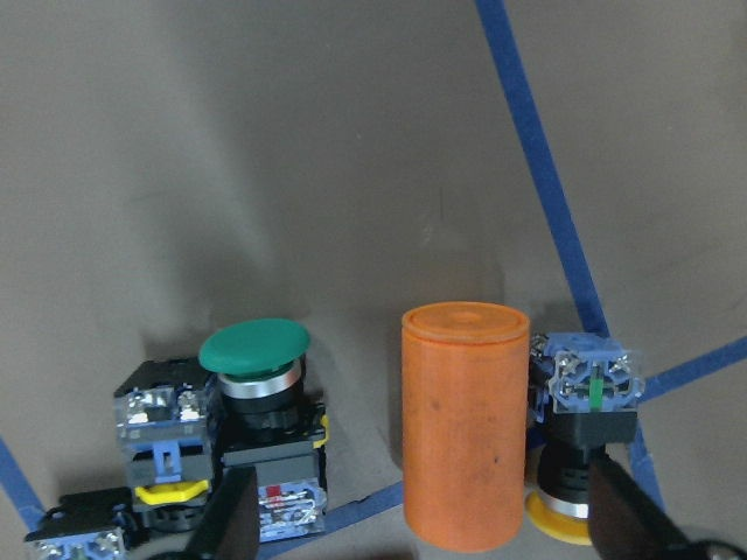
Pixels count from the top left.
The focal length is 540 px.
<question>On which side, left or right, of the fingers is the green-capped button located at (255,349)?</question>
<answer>Left</answer>
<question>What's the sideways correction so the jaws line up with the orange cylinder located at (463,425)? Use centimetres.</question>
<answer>Right 1.8 cm</answer>
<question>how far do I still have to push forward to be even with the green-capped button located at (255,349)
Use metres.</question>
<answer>0.034 m</answer>
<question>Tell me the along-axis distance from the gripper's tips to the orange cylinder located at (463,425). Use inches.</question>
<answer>1.2 in</answer>
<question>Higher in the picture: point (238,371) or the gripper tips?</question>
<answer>Point (238,371)</answer>
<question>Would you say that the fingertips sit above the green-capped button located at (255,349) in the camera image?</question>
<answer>No</answer>
